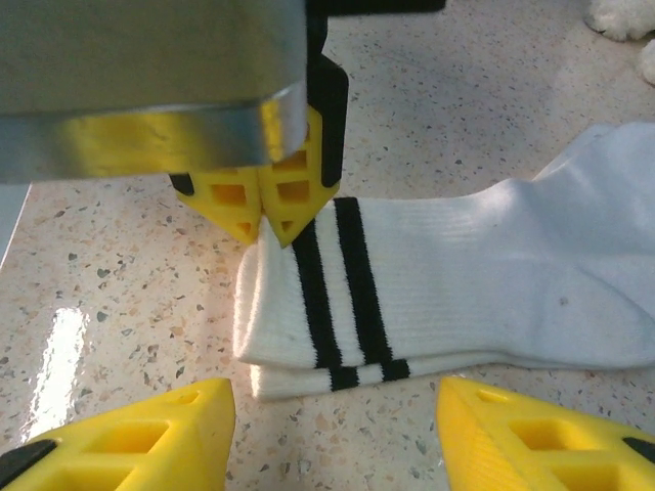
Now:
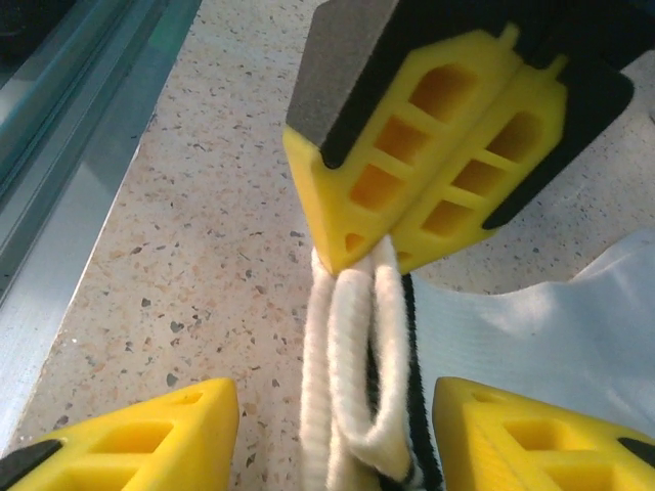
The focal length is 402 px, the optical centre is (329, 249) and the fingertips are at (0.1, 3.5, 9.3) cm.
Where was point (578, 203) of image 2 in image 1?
[504, 113]
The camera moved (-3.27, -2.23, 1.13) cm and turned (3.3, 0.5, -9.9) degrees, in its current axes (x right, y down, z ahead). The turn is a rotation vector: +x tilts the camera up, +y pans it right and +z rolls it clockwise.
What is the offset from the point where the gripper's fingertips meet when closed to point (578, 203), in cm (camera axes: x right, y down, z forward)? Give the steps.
Same point in image 1: (504, 113)
Lens distortion: small
Without the rotation = (504, 113) rotated by (-3.3, -0.5, 9.9) degrees = (516, 170)
Disparity in x = 516 - 578 = -62 px
Pixels from centre = 516 - 329 = 187 px
Depth = (focal length * move right - pixels from centre * move ahead) / disparity = (402 * (-3.27) - 187 * 1.13) / (-62) = (-1314.54 - 211.31) / (-62) = -1525.85 / (-62) = 24.6 cm
Right of the camera: about 15.5 cm
Down from the camera: about -2.9 cm
Offset = (right, down, depth) - fingertips = (15.5, -2.9, 24.6) - (0.1, 3.5, 9.3) = (15.4, -6.4, 15.3) cm
Would the fingertips close on that exact spot? no
